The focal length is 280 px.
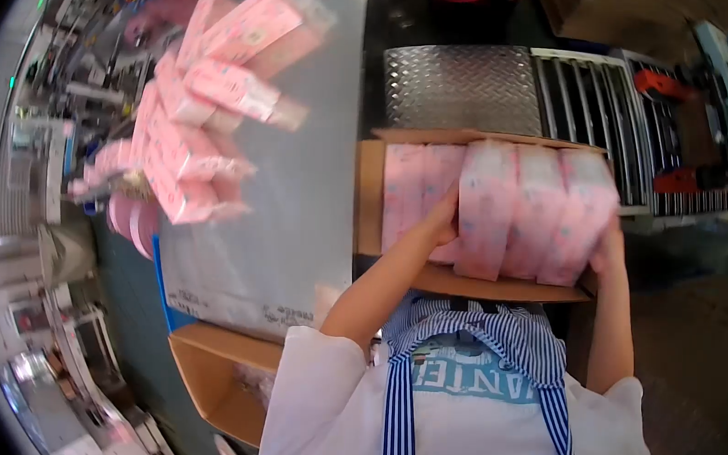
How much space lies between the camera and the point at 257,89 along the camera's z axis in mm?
517

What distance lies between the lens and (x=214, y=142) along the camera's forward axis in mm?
694

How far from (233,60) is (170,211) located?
41.4cm

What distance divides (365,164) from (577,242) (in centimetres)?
44.9

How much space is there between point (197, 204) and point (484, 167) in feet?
2.06

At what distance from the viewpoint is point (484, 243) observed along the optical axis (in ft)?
1.48

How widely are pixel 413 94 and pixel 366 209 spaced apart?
443 mm

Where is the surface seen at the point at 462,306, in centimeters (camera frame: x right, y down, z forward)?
(16.3, 13.3, 44.2)

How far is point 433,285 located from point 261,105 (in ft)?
1.73

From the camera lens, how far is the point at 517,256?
0.48 meters

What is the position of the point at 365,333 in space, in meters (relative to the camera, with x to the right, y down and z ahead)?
(0.001, 0.144, 0.367)

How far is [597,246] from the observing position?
13.87 inches

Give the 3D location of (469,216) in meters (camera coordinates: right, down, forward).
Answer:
(0.169, -0.017, 0.431)

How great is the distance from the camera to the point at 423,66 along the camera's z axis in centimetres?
78.5

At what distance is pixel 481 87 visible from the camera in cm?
74.4

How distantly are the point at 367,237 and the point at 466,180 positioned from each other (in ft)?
0.95

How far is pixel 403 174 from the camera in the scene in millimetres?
583

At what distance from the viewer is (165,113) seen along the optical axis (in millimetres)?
561
